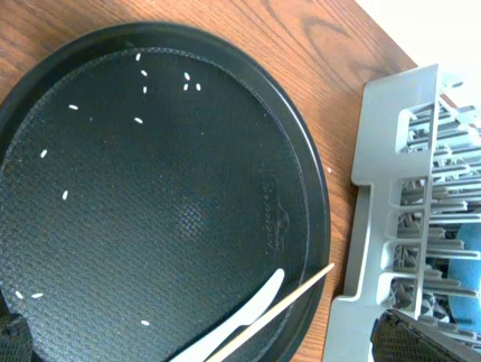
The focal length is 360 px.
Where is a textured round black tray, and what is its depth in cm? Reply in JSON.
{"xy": [147, 197], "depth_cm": 32.1}
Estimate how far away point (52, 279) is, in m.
0.274
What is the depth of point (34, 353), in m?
0.262
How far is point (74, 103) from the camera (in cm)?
29.1
